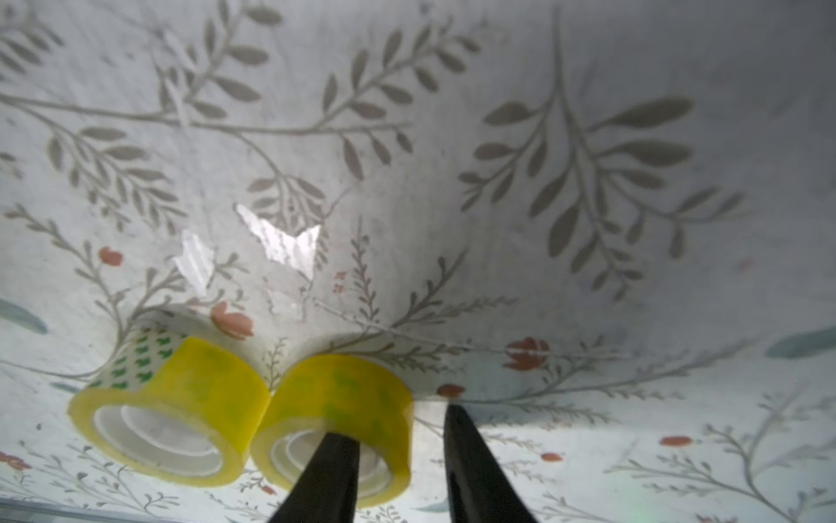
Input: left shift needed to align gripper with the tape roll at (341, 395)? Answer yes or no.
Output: yes
